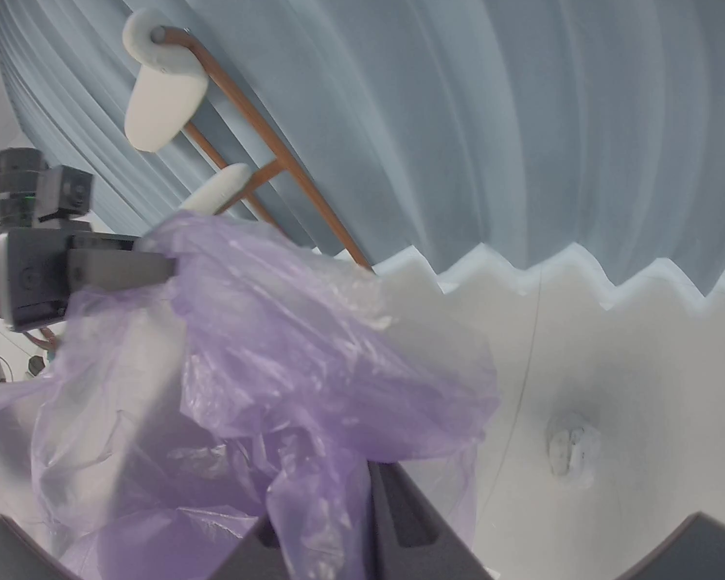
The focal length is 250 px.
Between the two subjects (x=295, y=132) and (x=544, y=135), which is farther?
(x=295, y=132)

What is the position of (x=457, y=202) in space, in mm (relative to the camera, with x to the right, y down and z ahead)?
(193, -180, 490)

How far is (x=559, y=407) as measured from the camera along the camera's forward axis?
319mm

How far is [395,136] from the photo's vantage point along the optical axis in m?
0.38

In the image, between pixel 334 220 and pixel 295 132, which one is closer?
pixel 295 132

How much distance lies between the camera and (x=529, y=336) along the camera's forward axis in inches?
16.70

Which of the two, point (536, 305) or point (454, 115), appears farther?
point (536, 305)

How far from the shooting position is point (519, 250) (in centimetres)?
44.9

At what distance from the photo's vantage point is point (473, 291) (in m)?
0.55

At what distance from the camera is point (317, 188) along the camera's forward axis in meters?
0.53

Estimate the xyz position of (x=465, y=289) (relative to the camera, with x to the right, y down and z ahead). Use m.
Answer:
(0.238, -0.006, 0.566)

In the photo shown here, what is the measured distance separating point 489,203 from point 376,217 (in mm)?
269

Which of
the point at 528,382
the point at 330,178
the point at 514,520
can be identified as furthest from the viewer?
the point at 330,178

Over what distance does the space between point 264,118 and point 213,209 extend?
0.23 meters

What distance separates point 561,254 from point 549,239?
0.08 meters

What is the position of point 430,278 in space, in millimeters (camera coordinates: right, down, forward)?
(173, -32, 634)

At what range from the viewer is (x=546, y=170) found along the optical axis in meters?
0.34

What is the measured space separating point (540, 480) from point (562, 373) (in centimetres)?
18.1

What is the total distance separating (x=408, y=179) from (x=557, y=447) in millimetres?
501

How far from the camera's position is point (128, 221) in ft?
4.65

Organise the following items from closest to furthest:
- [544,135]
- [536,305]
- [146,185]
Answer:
[544,135] < [536,305] < [146,185]

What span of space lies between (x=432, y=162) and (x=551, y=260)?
0.33 metres

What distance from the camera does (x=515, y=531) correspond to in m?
0.23
